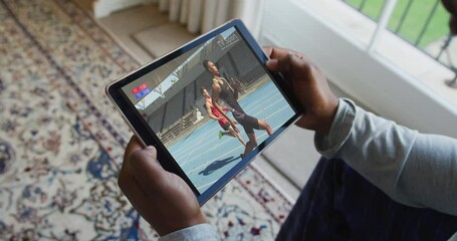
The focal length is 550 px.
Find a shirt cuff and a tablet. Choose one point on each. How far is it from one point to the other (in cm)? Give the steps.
Shirt cuff: at (336, 130), depth ~ 73.4 cm
Tablet: at (206, 106), depth ~ 69.6 cm
Offset in the image plane ~ 17.7 cm
Depth offset = 73.4 - 69.6 = 3.8 cm
Distance = sqrt(offset in the image plane**2 + depth offset**2) = sqrt(17.7**2 + 3.8**2) = 18.1 cm
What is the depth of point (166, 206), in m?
0.626
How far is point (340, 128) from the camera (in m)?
0.732
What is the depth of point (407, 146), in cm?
70.5
